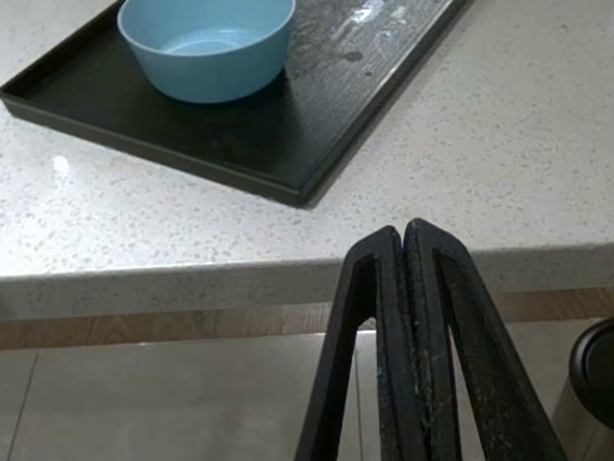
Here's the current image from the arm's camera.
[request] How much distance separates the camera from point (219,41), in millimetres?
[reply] 592 mm
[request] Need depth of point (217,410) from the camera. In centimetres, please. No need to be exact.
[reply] 136 cm
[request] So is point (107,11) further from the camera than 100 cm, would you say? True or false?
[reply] false
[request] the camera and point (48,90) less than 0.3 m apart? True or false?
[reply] false
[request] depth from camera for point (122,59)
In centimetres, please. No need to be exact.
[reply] 59 cm
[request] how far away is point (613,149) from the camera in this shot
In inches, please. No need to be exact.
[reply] 19 in
